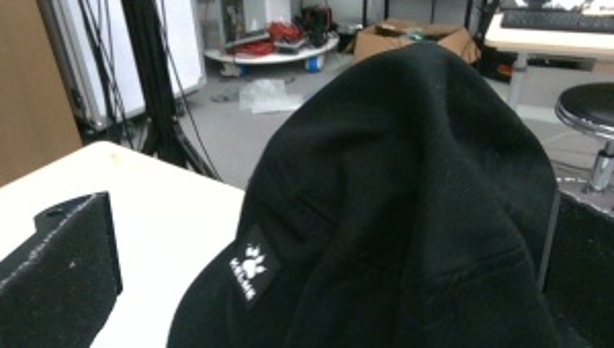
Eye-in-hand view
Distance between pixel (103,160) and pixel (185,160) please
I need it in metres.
0.92

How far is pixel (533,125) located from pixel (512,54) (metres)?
0.59

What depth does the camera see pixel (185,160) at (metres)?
1.66

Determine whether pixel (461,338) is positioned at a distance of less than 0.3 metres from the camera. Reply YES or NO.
YES

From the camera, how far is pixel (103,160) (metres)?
0.75

